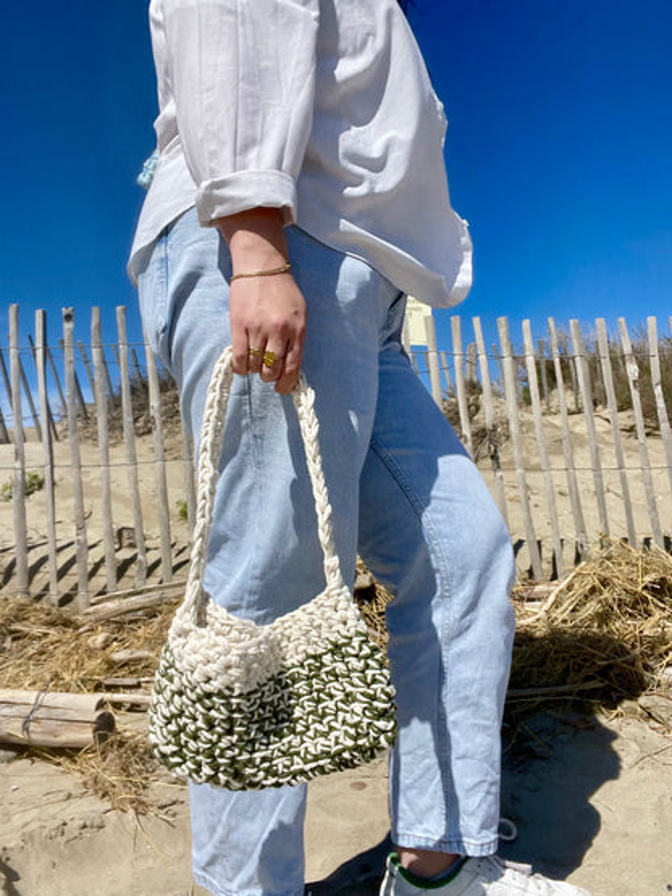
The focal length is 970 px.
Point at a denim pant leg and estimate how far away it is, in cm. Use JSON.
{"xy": [438, 615], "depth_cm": 116.6}
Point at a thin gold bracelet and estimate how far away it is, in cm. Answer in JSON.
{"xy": [264, 273], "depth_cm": 99.5}
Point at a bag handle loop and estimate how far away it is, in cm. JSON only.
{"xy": [210, 478], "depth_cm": 102.0}
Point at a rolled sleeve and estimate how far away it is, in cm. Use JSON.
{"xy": [246, 196], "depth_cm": 96.7}
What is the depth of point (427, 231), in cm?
115.6
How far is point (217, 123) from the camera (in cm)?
97.4
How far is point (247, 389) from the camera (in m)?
1.05
